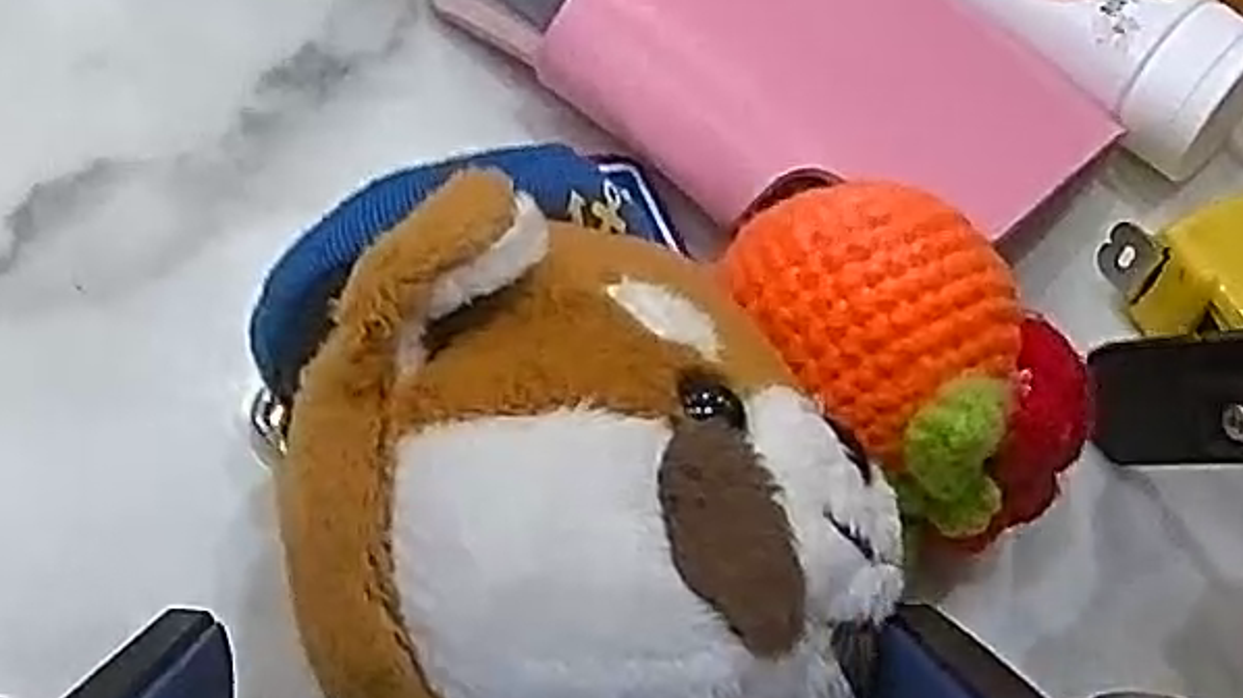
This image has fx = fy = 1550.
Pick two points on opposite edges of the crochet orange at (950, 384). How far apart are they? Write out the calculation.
Actual size ≈ 5.3 cm
Opposite edges: (792, 179), (1045, 507)
Apparent size = √((1045 - 792)² + (507 - 179)²) = 414 px
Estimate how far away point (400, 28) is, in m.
0.25
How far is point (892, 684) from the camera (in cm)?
12.9
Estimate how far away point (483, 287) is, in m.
0.14
